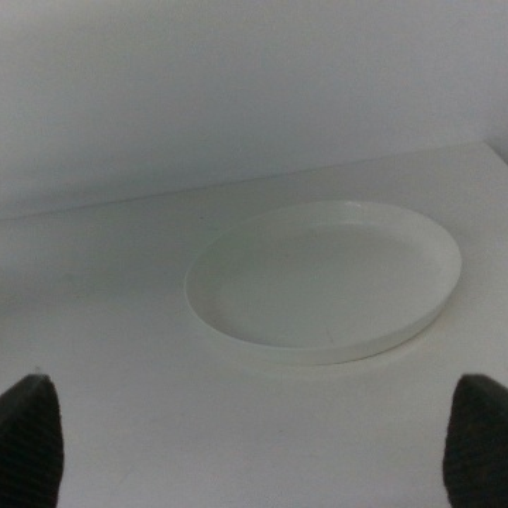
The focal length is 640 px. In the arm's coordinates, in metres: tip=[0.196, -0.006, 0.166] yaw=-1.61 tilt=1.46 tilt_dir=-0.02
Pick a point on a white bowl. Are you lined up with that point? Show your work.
White bowl: pixel (326, 280)
Where the gripper would land if it went straight down: below the image
Gap right in the image ≈ 0.042 m
Gap up in the image ≈ 0.303 m
Image right, in the arm's axes = (cos(yaw), sin(yaw)) = (cos(-1.61), sin(-1.61)) = (-0.039, -0.999)
Image up, in the arm's axes = (-sin(yaw), cos(yaw)) = (0.999, -0.039)
Move = gap right × image right + gap up × image up = 0.042 × (-0.039, -0.999) + 0.303 × (0.999, -0.039) = (0.301, -0.054) m
New position = tip + move = (0.196, -0.006) + (0.301, -0.054) = (0.497, -0.060) m
Distance to move = √(0.301² + (-0.054)²) = 0.306 m
Lined up (within 0.02 m)? 0.306 ≥ 0.02, so no
